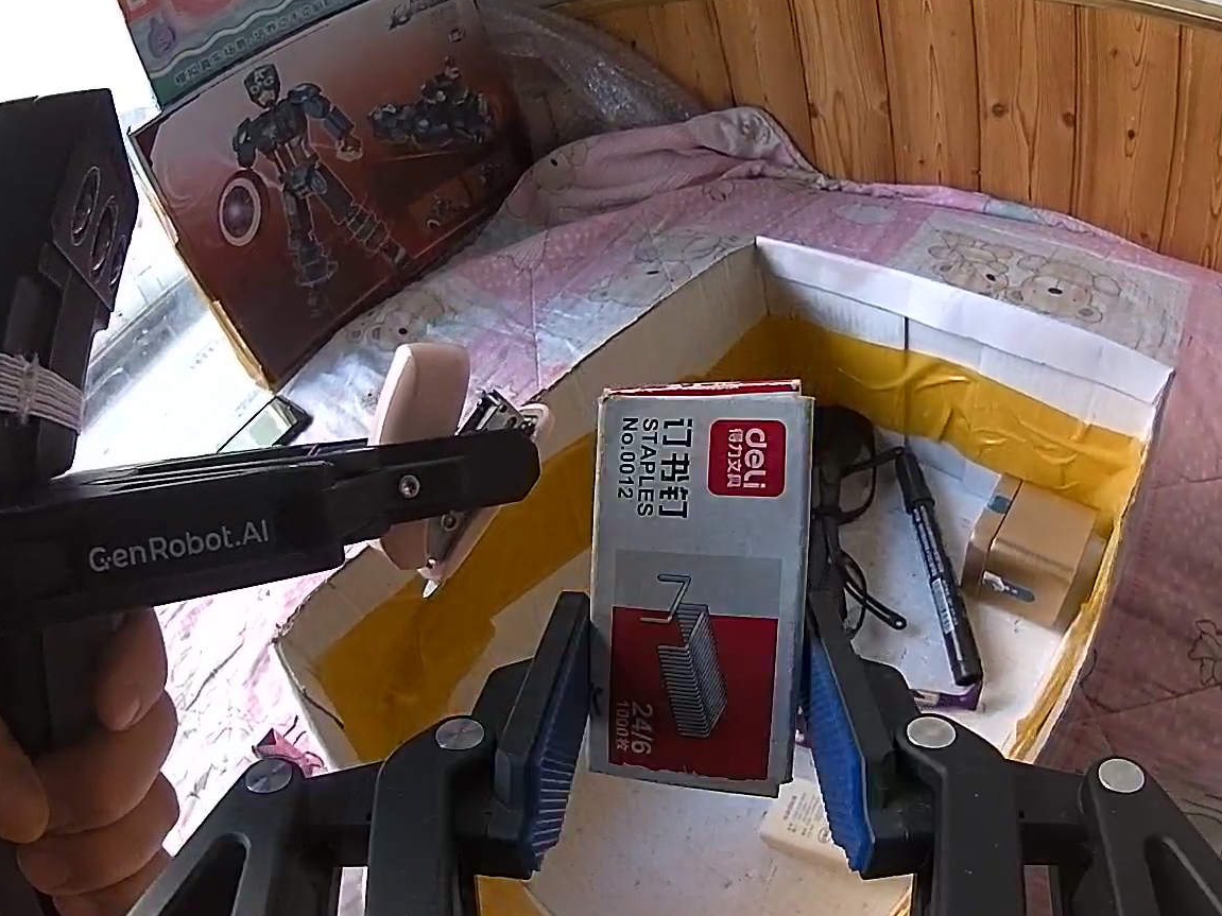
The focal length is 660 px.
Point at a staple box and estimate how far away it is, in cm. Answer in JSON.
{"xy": [702, 489], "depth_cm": 11.0}
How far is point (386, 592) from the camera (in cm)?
24.5
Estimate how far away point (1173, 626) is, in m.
0.248
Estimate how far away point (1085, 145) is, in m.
0.452
